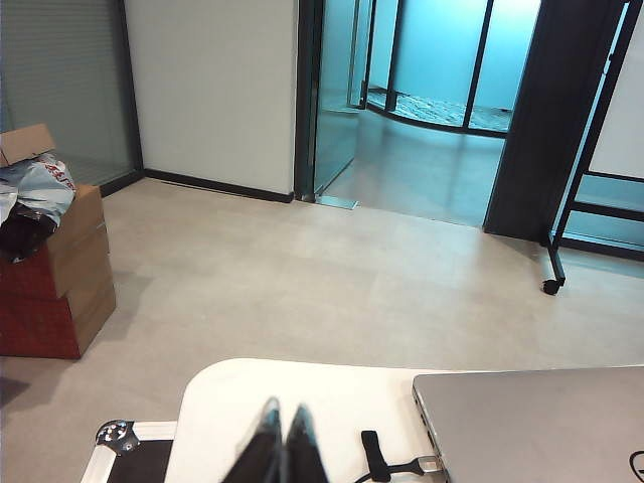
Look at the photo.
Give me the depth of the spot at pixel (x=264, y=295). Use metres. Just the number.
1.8

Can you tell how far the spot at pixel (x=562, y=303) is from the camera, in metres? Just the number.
1.9

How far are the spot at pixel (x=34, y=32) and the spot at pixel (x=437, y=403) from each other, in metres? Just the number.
2.3

